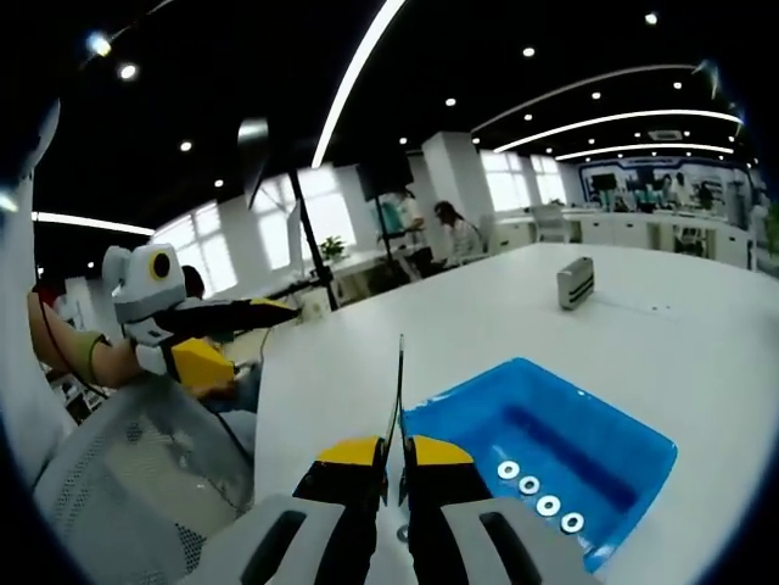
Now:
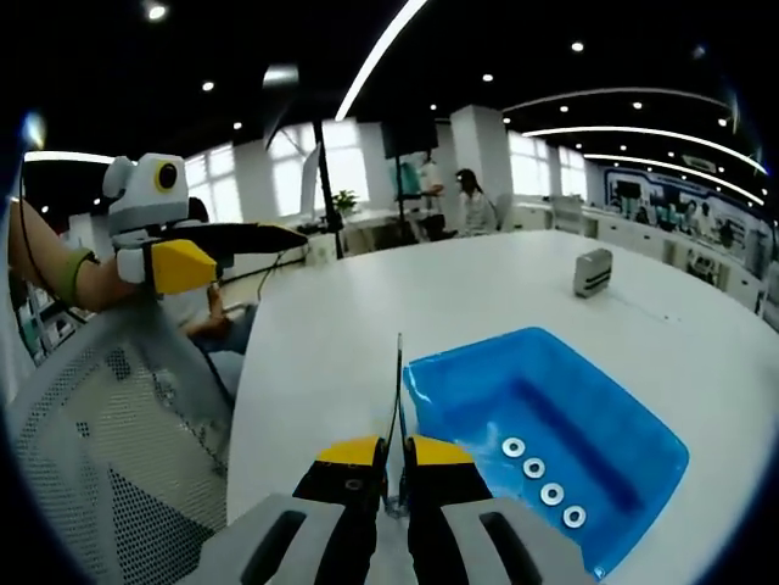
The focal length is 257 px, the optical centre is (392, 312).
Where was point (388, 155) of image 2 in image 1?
[368, 197]
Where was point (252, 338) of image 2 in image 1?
[261, 397]
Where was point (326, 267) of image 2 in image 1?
[322, 322]
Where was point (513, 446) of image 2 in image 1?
[507, 469]
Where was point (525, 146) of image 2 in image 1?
[498, 163]
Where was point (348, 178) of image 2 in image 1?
[333, 224]
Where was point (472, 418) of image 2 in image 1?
[469, 449]
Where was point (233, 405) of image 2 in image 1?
[252, 462]
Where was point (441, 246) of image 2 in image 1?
[429, 283]
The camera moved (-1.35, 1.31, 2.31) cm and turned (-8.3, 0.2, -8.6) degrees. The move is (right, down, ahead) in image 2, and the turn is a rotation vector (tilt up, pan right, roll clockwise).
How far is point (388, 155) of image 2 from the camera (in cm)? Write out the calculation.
Same point in image 1: (368, 197)
Lens distortion: too large to triangulate
Depth ≈ 174.0 cm
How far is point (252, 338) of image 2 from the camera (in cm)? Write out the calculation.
Same point in image 1: (261, 397)
Lens distortion: too large to triangulate
Depth ≈ 33.6 cm
